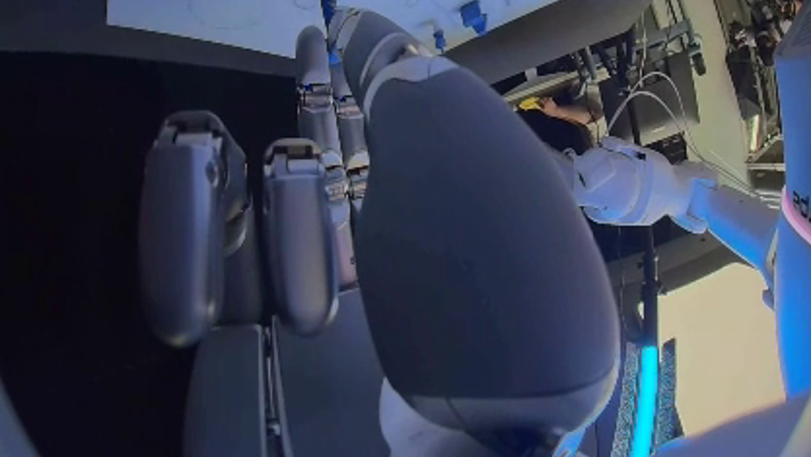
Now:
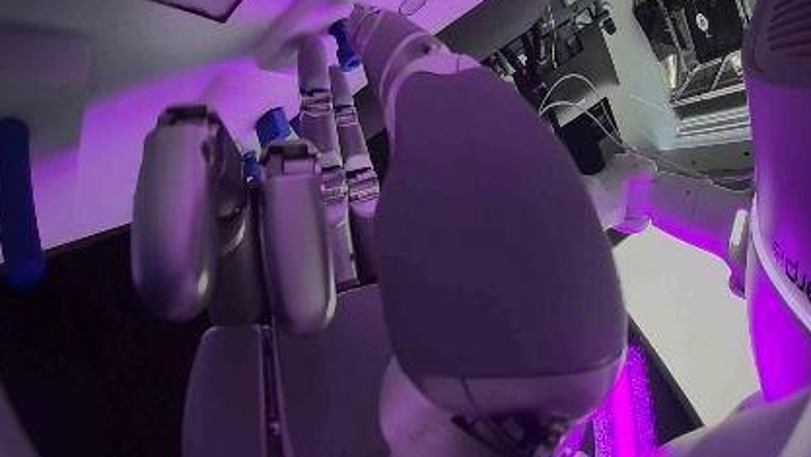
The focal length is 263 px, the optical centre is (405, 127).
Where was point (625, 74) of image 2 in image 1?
[706, 118]
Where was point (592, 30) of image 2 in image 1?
[681, 60]
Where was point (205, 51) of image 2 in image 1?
out of view
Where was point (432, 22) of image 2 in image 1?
out of view
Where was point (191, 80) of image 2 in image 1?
out of view
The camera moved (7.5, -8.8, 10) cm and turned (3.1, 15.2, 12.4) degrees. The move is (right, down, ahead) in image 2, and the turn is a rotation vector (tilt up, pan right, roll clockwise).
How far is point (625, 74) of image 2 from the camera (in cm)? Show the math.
Match in image 1: (706, 118)
Lens distortion: too large to triangulate
Estimated depth: about 228.4 cm
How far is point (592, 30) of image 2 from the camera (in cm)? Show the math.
Match in image 1: (681, 60)
Lens distortion: too large to triangulate
Estimated depth: about 123.7 cm
